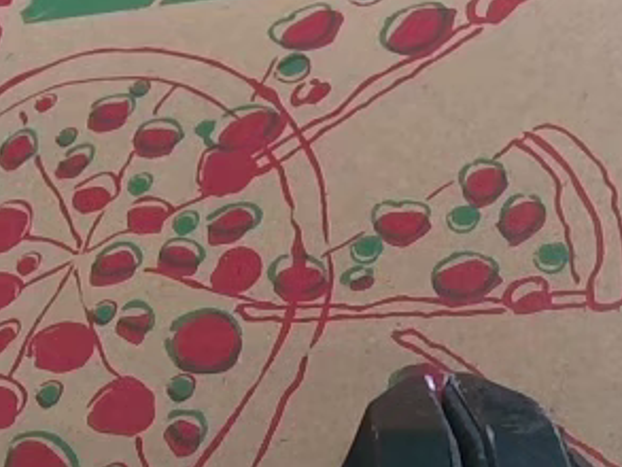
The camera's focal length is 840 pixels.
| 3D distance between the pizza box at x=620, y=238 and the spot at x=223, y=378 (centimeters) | 5.6 |
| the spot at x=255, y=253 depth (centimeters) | 12.6 |
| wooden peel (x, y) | Can't see any wooden peel. |
